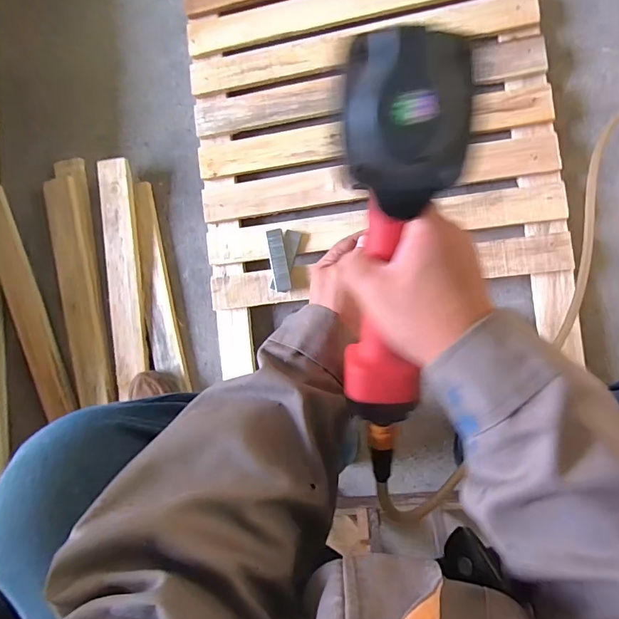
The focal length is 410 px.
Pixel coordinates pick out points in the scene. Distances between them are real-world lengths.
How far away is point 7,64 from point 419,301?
3.915 feet

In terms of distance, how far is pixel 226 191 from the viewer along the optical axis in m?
0.735

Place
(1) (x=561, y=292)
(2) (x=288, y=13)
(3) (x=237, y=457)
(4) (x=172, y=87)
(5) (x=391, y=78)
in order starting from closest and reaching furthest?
(5) (x=391, y=78) → (3) (x=237, y=457) → (1) (x=561, y=292) → (2) (x=288, y=13) → (4) (x=172, y=87)

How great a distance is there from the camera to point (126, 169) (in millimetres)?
799

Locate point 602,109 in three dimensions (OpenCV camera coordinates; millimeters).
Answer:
(473, -323, 616)

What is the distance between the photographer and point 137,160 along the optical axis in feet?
2.714

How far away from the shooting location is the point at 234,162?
0.764 m

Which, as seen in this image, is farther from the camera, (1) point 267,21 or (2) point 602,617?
(1) point 267,21

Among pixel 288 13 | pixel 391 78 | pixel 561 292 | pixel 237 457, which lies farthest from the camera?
pixel 288 13

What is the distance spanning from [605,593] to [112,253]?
84.5cm

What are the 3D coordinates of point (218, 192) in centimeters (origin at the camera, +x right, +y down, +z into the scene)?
(-16.5, -21.5, 74.3)

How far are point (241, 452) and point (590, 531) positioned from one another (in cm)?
22.9

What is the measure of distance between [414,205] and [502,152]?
51.5 centimetres

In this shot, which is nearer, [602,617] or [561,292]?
[602,617]

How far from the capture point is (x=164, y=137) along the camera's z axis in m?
0.818

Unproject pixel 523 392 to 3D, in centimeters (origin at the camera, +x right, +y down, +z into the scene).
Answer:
(11.7, 4.5, 21.9)

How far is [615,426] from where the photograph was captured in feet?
0.784

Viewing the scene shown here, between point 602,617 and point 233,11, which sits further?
point 233,11

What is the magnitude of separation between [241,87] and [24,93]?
2.027 ft

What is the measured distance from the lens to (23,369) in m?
0.939

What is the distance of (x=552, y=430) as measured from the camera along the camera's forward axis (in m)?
0.207

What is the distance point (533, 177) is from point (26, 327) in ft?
3.306

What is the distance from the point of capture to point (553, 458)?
20.6cm
